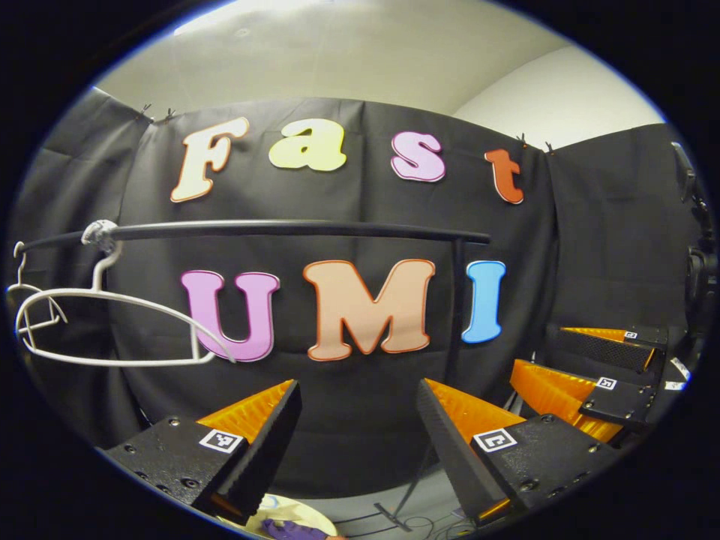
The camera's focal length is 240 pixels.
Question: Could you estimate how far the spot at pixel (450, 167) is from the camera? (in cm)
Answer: 66.3 cm

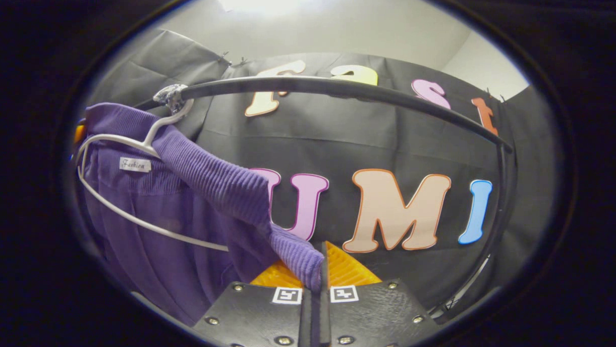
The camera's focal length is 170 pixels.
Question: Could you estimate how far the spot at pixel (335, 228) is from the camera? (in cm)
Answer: 46.3 cm

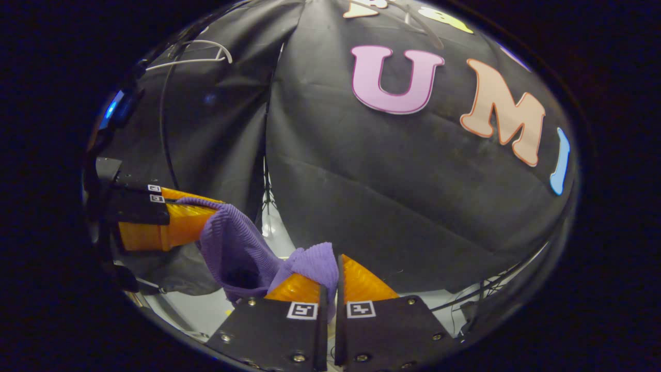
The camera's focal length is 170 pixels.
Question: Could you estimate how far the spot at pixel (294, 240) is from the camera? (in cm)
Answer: 83.8 cm

